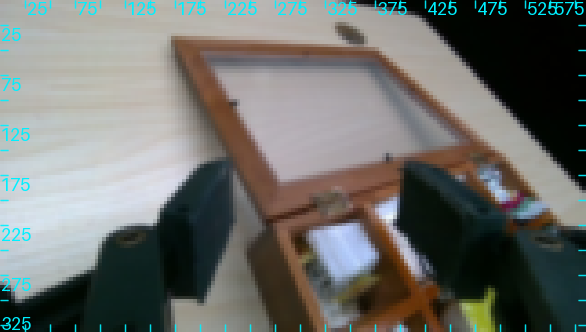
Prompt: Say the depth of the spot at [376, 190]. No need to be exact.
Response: ~198 mm

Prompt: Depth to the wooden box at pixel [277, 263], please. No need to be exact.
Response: ~157 mm

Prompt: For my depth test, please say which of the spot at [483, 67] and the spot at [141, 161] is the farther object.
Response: the spot at [483, 67]

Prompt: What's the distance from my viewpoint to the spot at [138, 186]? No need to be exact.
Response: ~190 mm

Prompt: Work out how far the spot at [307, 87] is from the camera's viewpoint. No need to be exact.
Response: ~314 mm

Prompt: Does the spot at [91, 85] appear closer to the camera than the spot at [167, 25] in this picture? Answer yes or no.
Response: yes

